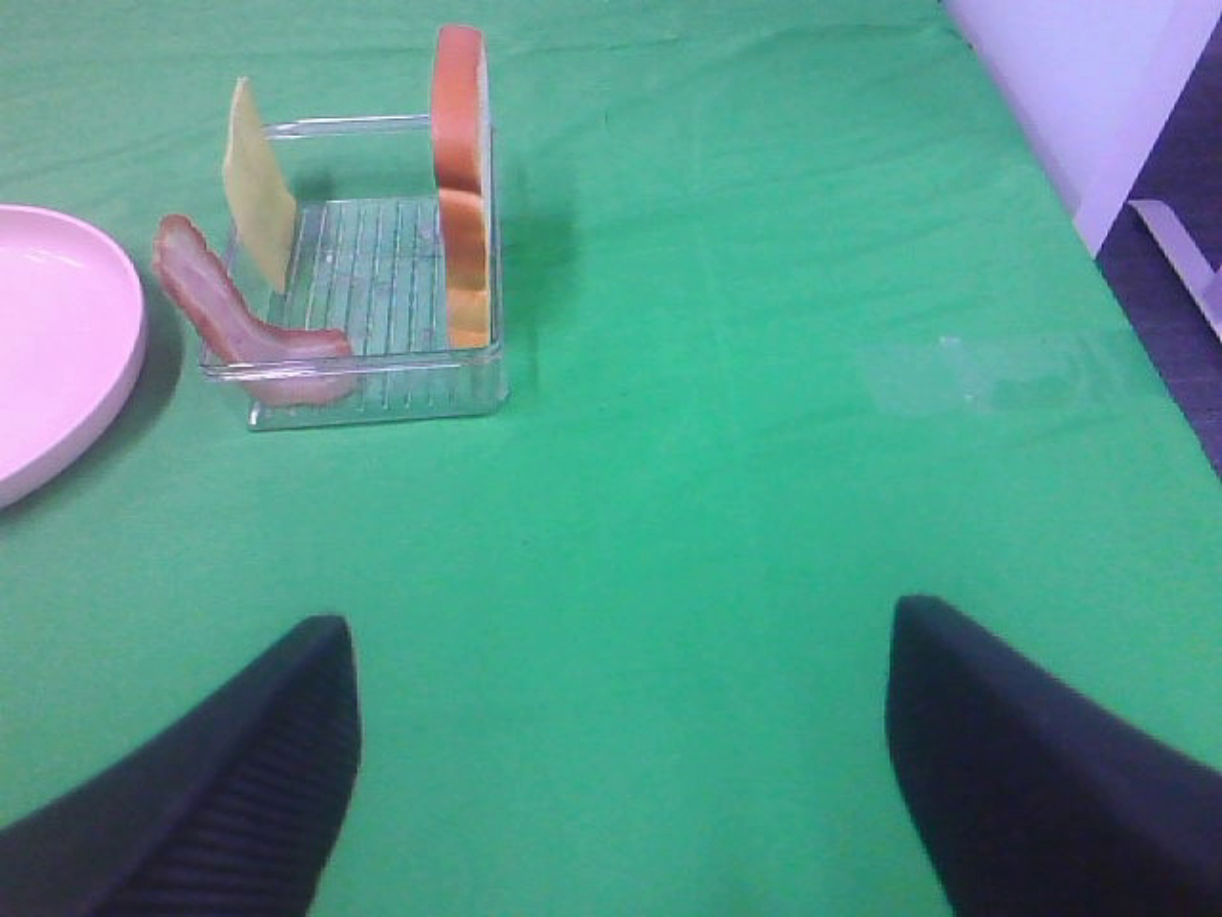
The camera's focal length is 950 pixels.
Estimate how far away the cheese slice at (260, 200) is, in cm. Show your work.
Physical size ≈ 9.4 cm
Opposite edges: (231, 103), (286, 282)
Apparent size = √((286 - 231)² + (282 - 103)²) = 187 px
Distance = focal length × physical size / apparent size = 950 × 9.4 / 187 = 47.8 cm
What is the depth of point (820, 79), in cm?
65.6
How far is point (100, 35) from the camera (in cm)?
68.3
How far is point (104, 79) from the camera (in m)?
0.648
